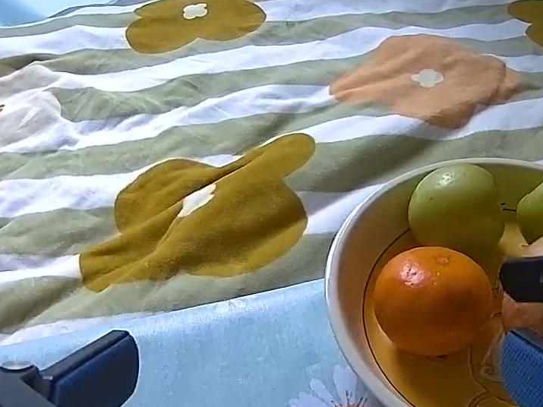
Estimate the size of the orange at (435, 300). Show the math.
True size ~ 5.6 cm
Endpoints: (372, 306), (492, 296)
Apparent size = sqrt((492 - 372)**2 + (306 - 296)**2) = 120 px
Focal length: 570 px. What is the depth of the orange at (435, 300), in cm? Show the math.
Depth = focal length * true size / apparent size = 570 * 5.6 / 120 = 26.6 cm
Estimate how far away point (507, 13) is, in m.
1.02
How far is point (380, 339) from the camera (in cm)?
27.9
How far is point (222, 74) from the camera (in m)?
0.86
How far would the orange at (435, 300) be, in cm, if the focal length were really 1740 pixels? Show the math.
Depth = focal length * true size / apparent size = 1740 * 5.6 / 120 = 81.2 cm
